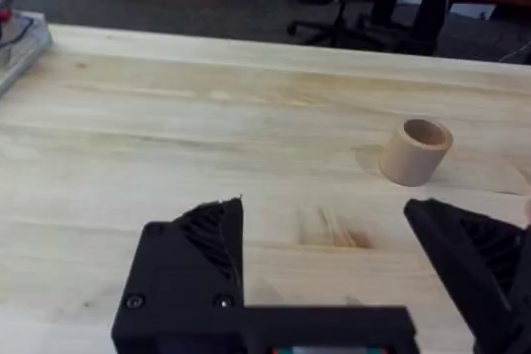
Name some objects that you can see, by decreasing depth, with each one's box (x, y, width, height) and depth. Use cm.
1. black office chair: [287, 0, 97, 50]; 235.2 cm
2. tan cylindrical cup: [380, 119, 73, 68]; 36.9 cm

